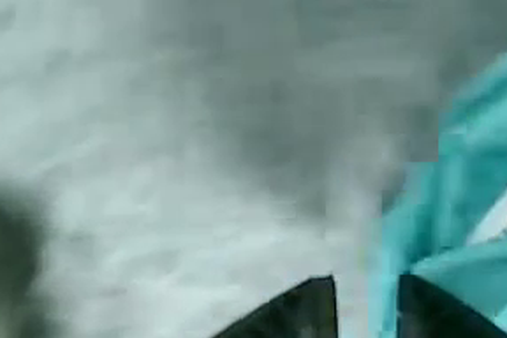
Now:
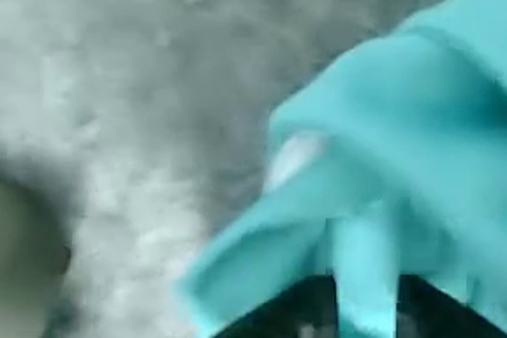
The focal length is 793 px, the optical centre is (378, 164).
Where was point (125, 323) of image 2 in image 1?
[94, 335]
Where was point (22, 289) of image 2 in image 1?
out of view
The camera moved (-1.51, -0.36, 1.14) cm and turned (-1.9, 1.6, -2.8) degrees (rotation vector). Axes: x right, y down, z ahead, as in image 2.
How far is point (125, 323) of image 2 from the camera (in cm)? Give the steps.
Same point in image 1: (94, 335)
Lens distortion: small
With the camera's turn undone = (94, 335) rotated by (1.9, -1.6, 2.8) degrees = (63, 295)
Parallax in x = 63 − 125 = -62 px
Pixels from centre = 63 − 378 = -315 px
Depth = (focal length × move right − pixels from centre × move ahead) / parallax = (793 × (-1.51) − (-315) × 1.14) / (-62) = (-1197.43 − (-359.1)) / (-62) = -838.33 / (-62) = 13.5 cm
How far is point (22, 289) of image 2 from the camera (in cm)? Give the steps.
Same point in image 1: out of view, so can't triangulate
Depth ≈ 11.7 cm
